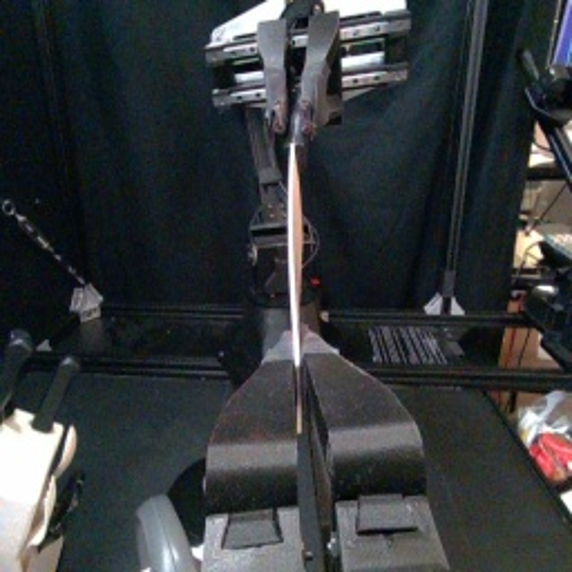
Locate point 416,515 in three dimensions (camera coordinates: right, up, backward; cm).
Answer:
(2.6, -3.5, -7.1)

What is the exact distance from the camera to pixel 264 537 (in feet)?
0.229

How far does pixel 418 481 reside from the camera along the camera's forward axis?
2.79 inches

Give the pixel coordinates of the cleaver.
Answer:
(298, 246)

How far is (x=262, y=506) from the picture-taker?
70 millimetres

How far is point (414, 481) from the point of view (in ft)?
0.232

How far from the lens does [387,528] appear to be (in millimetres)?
70

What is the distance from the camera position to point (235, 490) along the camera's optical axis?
0.070 meters

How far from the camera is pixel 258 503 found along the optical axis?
70 millimetres

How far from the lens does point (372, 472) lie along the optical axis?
72 mm
